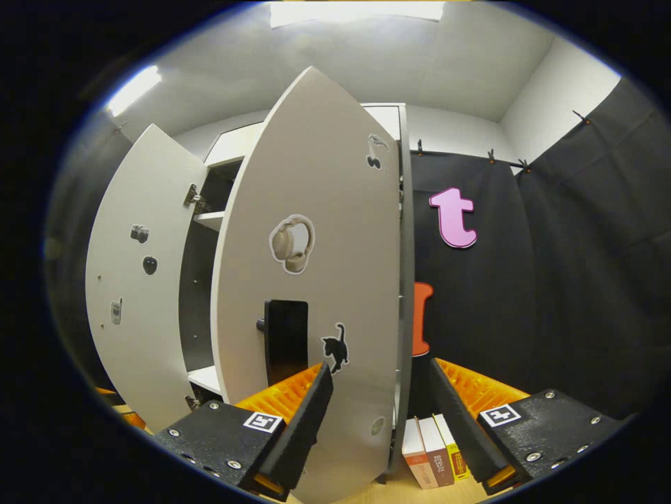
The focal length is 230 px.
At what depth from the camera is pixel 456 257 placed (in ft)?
2.346

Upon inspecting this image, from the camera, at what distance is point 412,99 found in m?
1.527

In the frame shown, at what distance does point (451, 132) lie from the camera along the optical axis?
142.8 cm

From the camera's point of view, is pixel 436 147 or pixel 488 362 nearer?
pixel 488 362

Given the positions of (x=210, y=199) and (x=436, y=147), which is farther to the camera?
(x=436, y=147)

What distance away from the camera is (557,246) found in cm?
49.7

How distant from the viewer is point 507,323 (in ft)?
1.868

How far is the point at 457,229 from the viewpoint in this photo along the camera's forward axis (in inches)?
29.03

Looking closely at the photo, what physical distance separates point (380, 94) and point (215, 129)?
1.698 meters

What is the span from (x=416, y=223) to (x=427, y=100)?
1.703m

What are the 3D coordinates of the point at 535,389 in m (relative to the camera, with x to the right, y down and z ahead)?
(0.683, 0.574, 0.400)

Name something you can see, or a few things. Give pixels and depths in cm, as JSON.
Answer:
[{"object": "dark cloth wall", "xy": [555, 280], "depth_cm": 48.7}]

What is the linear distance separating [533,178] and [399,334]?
101.2cm

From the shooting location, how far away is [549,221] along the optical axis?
54.6 cm

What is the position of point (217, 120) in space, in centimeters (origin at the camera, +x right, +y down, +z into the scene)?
(-138.9, -160.6, 177.9)

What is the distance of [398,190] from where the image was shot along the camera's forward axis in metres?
0.342

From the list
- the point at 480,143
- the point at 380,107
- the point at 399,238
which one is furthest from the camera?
the point at 480,143

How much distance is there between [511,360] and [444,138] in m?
1.764
